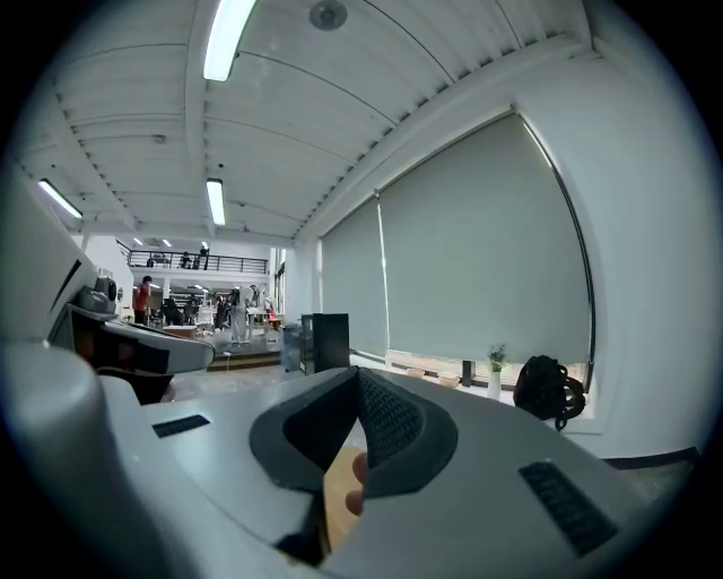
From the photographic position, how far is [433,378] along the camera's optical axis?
1.36m

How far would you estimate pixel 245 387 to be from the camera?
6.165 feet

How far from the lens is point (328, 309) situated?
297.8 centimetres

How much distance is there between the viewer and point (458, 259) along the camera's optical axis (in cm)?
122.9

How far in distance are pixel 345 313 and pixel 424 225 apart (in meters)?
1.17

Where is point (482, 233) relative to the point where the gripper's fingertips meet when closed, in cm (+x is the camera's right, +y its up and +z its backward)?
(89.9, 43.2, -95.9)

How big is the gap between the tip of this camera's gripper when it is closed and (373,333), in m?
1.97

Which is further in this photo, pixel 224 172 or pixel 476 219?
pixel 224 172

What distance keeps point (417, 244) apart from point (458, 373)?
1214mm

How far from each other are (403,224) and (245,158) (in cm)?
198.5

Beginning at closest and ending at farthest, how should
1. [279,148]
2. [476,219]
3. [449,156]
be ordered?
[476,219] → [449,156] → [279,148]

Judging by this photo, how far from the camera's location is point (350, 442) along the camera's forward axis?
3.434ft

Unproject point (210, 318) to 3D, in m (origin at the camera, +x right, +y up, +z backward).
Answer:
(-4.602, -1.016, -4.158)

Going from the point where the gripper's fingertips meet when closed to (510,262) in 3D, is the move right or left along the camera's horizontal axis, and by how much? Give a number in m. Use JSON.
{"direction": "right", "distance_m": 1.003}

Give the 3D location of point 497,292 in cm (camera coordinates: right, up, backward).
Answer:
(93.8, -4.9, -98.9)

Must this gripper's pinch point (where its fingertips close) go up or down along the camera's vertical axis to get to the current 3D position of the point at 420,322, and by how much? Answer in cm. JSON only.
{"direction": "down", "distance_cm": 29.2}

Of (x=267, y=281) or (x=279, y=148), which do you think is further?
(x=267, y=281)

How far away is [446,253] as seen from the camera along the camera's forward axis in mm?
1307

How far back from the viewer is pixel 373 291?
6.673 feet

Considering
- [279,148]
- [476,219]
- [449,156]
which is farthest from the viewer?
[279,148]

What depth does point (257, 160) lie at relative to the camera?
155.1 centimetres

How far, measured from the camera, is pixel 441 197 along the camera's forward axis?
1.33 metres

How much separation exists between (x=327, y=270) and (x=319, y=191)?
1352mm

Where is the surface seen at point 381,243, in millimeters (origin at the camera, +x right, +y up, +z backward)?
(233, 483, -1940)

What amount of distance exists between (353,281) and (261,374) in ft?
7.11

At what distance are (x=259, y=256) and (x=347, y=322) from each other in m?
7.38

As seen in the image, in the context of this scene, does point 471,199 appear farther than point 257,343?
No
